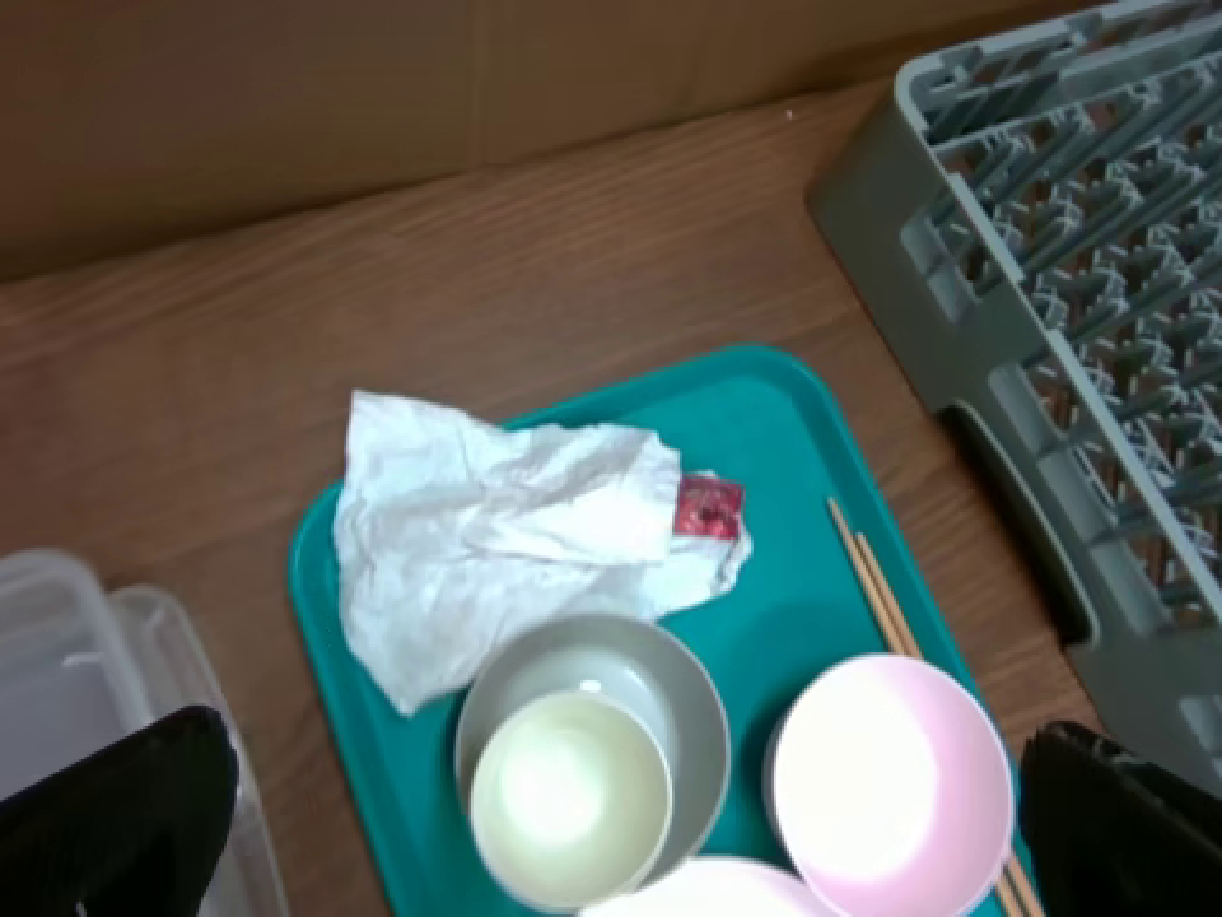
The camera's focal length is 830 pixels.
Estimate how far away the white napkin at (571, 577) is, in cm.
40.1
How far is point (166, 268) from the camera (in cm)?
43.3
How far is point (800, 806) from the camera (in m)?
0.389
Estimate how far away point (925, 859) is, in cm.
39.7
